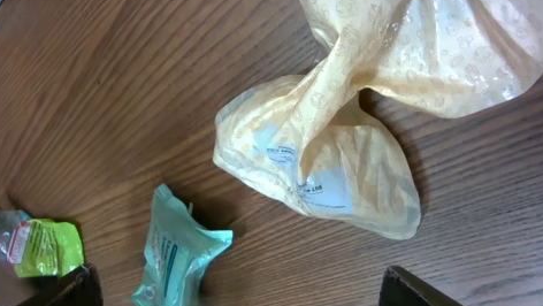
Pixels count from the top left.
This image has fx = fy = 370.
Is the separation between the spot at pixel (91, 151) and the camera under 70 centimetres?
yes

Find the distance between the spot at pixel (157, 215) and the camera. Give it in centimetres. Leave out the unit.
30

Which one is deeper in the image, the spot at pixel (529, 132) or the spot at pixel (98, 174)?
spot at pixel (98, 174)

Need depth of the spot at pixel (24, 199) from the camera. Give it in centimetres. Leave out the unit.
43

